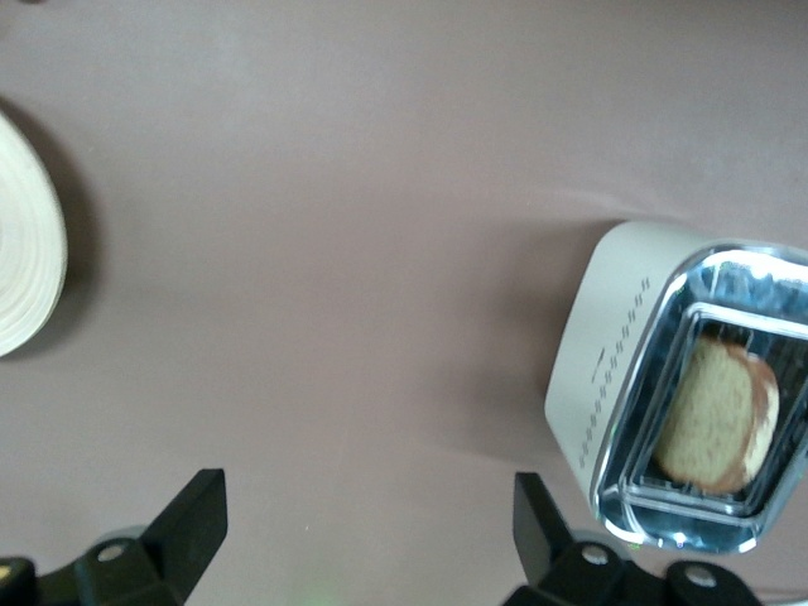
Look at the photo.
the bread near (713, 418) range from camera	34.4cm
